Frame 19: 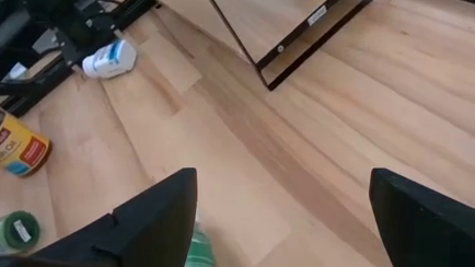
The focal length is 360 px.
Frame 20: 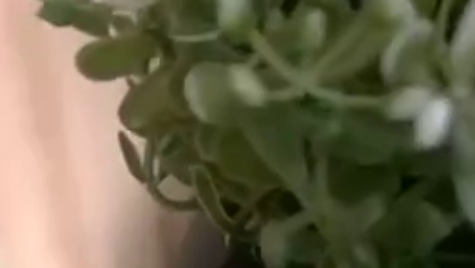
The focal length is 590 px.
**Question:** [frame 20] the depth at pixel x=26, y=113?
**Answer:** Approximately 16.5 centimetres

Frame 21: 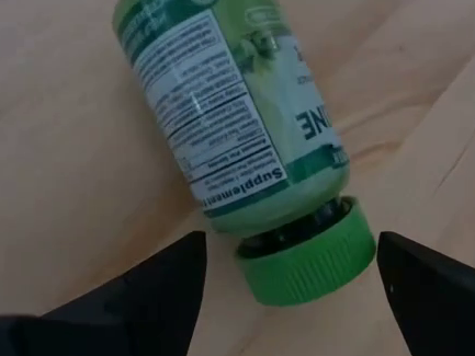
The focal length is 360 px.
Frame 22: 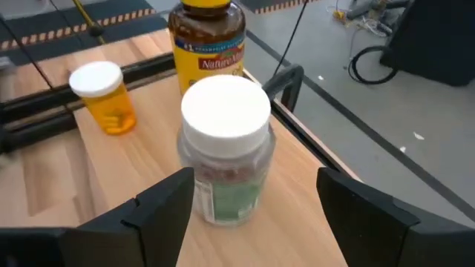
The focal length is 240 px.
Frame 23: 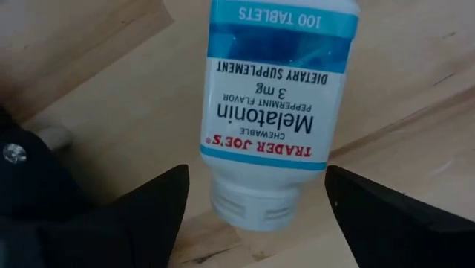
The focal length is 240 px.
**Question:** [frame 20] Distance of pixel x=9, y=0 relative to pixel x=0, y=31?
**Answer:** Approximately 0.9 centimetres

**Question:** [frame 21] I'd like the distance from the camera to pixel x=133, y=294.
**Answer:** Approximately 6.6 centimetres

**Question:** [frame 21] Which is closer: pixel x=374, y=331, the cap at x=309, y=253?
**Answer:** The cap at x=309, y=253

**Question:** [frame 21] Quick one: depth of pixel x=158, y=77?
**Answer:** Approximately 9.7 centimetres

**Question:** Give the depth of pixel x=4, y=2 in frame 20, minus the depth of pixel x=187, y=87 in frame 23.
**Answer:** 3.5 centimetres

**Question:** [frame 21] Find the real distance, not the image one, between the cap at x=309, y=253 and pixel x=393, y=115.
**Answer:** Approximately 10.2 centimetres

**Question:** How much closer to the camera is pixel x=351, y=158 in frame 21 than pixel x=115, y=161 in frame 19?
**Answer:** 33.2 centimetres

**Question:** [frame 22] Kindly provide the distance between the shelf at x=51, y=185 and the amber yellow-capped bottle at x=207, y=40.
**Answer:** Approximately 23.7 centimetres

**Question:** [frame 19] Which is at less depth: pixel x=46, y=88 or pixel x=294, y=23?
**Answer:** Pixel x=294, y=23

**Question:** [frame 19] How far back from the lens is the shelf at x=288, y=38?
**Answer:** Approximately 39.4 centimetres

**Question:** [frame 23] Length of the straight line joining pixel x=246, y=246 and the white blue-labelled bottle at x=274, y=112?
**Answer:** Approximately 10.0 centimetres

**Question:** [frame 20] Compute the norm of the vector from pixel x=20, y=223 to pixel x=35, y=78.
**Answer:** Approximately 4.7 centimetres

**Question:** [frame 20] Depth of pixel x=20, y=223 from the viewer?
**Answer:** Approximately 17.7 centimetres

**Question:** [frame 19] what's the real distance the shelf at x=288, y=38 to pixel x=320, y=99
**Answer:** Approximately 7.8 centimetres

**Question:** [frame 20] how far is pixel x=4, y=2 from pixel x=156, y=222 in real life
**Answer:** Approximately 7.9 centimetres

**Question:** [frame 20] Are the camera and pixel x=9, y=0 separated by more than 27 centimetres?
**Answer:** No

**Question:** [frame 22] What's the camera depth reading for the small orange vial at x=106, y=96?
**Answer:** Approximately 22.1 centimetres

